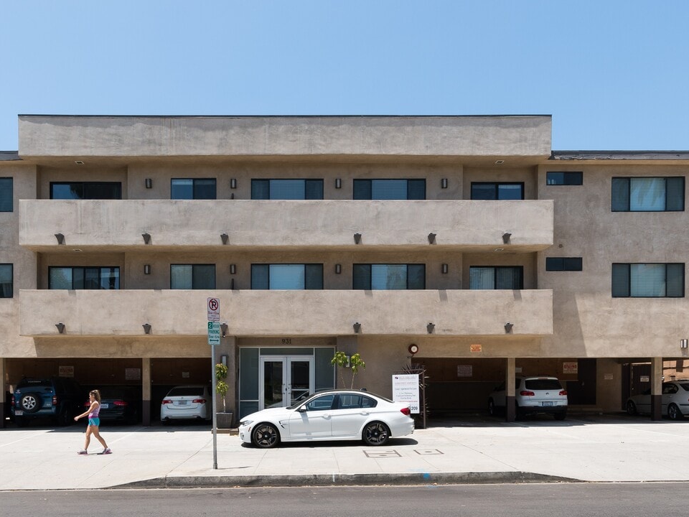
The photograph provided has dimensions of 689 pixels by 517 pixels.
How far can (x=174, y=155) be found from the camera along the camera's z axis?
2090cm

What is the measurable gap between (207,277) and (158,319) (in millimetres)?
2363

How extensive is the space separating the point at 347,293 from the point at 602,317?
848 centimetres

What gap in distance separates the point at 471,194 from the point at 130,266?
11751mm

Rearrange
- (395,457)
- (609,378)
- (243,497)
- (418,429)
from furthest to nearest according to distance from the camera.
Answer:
(609,378)
(418,429)
(395,457)
(243,497)

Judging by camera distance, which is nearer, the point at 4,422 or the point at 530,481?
the point at 530,481

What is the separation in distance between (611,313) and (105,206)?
54.7 feet

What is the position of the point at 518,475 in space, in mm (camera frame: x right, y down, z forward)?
(3177, 3973, 12311)

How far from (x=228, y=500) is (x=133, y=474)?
3.10 m

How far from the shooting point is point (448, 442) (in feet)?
56.4

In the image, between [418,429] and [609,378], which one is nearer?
[418,429]

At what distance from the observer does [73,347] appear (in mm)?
21237

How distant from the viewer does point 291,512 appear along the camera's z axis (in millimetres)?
9616

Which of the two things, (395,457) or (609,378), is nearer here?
(395,457)

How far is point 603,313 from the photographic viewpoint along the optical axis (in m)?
22.1

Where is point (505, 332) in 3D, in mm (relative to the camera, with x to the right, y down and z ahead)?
(5020, 2320, 20995)

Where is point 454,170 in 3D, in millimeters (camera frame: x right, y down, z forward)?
(3667, -2938, 22374)

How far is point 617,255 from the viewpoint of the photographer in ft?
73.1

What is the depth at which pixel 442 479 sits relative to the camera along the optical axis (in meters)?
12.2

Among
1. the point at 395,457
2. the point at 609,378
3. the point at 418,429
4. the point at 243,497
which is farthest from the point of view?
the point at 609,378

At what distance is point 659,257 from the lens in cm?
2233

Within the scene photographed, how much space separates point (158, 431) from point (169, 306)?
13.0 feet

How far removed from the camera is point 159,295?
20512 mm
